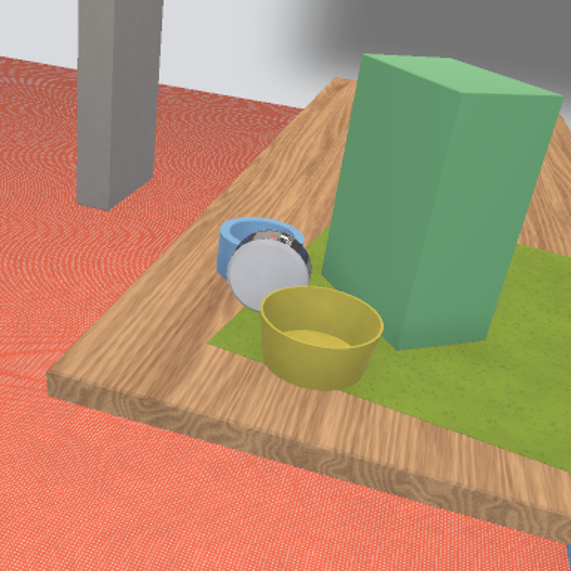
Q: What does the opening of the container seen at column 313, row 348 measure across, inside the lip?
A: Approximately 10.9 centimetres.
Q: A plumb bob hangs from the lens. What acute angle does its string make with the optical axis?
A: Approximately 63°.
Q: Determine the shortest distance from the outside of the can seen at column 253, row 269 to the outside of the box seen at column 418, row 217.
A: Approximately 5.7 centimetres.
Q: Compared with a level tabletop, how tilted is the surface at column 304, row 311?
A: Approximately 81°.
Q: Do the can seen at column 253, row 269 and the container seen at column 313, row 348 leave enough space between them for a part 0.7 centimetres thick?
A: Yes.
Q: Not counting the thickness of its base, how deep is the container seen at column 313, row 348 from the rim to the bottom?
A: Approximately 4.5 centimetres.
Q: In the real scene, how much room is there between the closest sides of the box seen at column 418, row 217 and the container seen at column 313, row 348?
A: Approximately 3.6 centimetres.
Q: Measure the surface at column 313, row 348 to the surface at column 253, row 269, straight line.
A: Approximately 14.4 centimetres.
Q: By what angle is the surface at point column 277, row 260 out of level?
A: Approximately 90°.
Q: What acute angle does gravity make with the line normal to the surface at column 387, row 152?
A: Approximately 90°.
